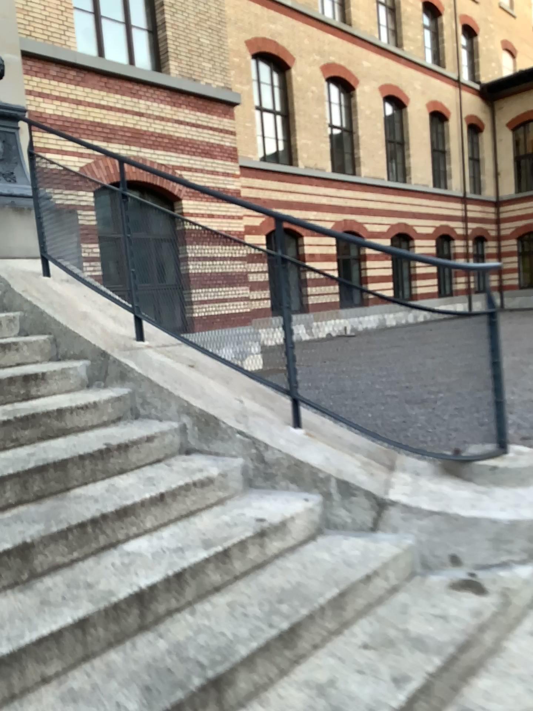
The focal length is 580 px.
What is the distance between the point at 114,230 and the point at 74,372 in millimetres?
854

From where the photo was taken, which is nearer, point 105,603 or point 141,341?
point 105,603

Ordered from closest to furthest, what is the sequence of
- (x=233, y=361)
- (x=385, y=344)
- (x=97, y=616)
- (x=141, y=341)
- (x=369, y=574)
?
(x=97, y=616), (x=369, y=574), (x=385, y=344), (x=233, y=361), (x=141, y=341)

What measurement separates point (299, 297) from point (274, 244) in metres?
0.27

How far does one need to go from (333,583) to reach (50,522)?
0.97 meters

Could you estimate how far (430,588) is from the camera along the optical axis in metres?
2.12

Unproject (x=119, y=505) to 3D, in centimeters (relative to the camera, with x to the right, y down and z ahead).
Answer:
(-52, 56, 208)

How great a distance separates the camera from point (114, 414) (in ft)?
8.99

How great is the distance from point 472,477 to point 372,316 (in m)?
0.83

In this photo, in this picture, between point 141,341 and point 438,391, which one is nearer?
point 438,391

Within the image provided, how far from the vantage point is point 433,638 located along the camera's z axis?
6.02 ft

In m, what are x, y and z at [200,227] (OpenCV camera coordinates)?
(-0.32, -0.59, 2.88)

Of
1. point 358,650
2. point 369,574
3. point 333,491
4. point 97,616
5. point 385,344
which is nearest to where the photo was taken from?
point 97,616

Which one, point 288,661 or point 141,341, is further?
point 141,341

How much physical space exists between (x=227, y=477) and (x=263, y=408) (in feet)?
1.57

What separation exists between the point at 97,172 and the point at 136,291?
2.60ft

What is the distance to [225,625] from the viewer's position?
176cm

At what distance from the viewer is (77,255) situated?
3555 millimetres

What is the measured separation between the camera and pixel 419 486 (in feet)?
7.97

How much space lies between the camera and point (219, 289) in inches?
112

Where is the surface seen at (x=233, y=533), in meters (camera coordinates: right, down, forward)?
(-0.11, 0.66, 2.07)

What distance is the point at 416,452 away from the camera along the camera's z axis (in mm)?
2652

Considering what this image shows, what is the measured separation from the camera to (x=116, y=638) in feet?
5.47
